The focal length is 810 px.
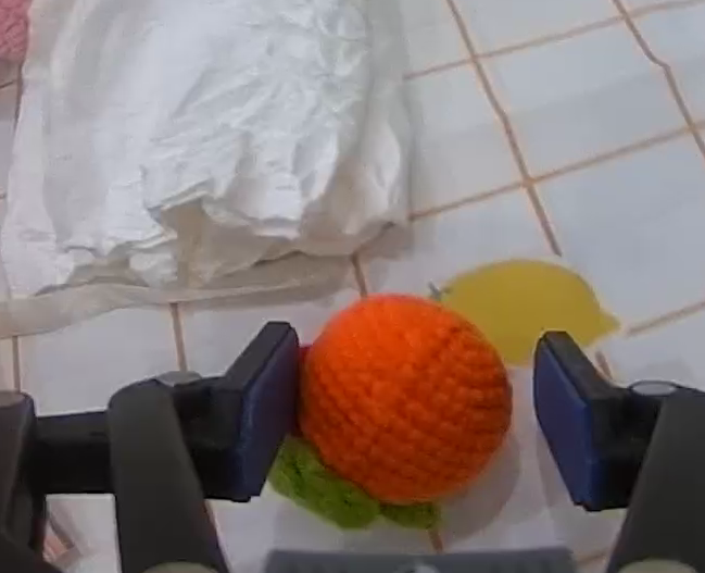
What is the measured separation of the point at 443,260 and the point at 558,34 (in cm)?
8.2

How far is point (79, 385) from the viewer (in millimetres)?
207

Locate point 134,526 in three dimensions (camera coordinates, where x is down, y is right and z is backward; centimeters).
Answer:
(2.2, -2.0, -7.0)

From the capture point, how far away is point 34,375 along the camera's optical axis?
21.0cm

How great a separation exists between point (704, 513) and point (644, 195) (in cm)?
15.2

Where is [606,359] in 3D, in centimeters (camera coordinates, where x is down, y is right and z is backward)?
(1.9, 6.1, -19.0)

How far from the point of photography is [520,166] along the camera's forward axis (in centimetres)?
21.5

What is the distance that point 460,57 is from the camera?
233mm

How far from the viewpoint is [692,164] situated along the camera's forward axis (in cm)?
20.7

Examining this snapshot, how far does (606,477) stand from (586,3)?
18.6 centimetres

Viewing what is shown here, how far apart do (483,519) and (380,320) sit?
72 mm

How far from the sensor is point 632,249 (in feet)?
0.657

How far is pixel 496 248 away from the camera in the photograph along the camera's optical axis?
207 millimetres

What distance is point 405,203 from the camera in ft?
0.696

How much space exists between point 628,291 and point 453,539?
0.074 metres

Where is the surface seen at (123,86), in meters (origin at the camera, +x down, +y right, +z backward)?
(-0.052, -0.062, -0.208)

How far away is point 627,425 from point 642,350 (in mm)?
105

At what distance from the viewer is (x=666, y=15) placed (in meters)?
0.229
